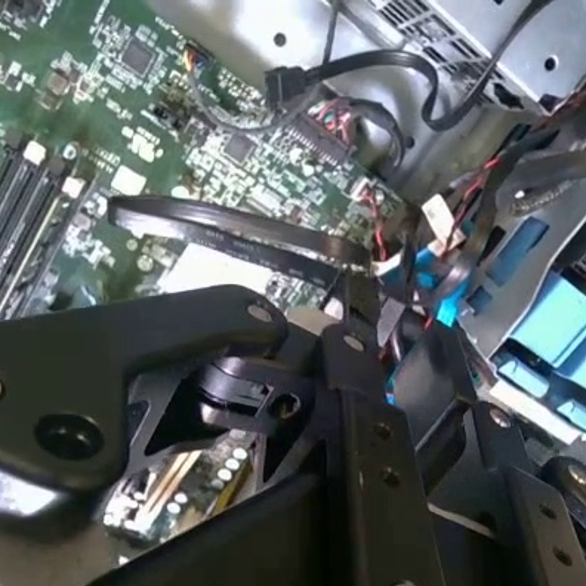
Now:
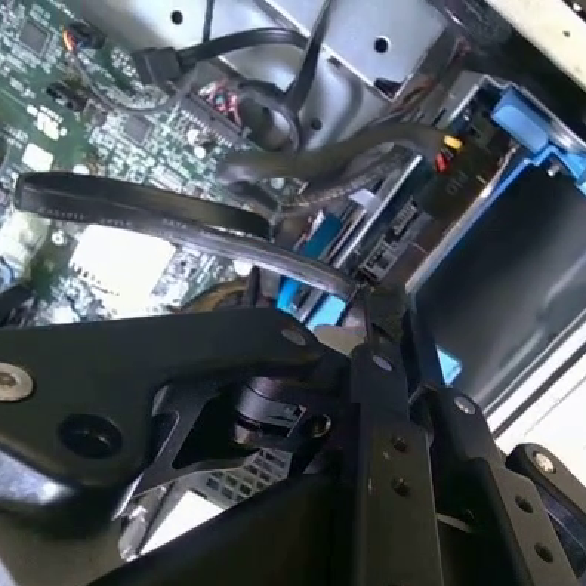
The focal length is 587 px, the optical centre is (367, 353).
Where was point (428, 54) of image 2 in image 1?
out of view
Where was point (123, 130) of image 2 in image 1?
[223, 151]
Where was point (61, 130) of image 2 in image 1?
[157, 152]
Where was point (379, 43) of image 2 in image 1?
[548, 62]
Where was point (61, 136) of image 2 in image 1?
[156, 158]
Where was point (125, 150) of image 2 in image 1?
[223, 170]
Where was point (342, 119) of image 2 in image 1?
[434, 137]
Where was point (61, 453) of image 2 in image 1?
on the gripper
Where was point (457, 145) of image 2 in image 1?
out of view
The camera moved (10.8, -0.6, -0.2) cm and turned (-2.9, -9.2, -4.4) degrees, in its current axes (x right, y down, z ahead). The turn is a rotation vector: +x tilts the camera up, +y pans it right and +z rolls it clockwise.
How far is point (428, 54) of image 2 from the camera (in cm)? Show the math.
In image 1: out of view, so can't triangulate
Estimated depth ≈ 20.3 cm
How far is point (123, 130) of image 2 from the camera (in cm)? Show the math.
In image 1: (223, 151)
Lens distortion: small
Corrected for the turn = (223, 151) rotated by (2.9, 9.2, 4.4) degrees = (335, 116)
Shift in x = 335 - 123 = 212 px
Pixels from centre = 335 - 367 = -32 px
Depth = (focal length × move right - pixels from centre × move ahead) / shift = (587 × 10.8 - (-32) × (-0.2)) / 212 = (6339.6 - 6.4) / 212 = 6333.2 / 212 = 29.9 cm
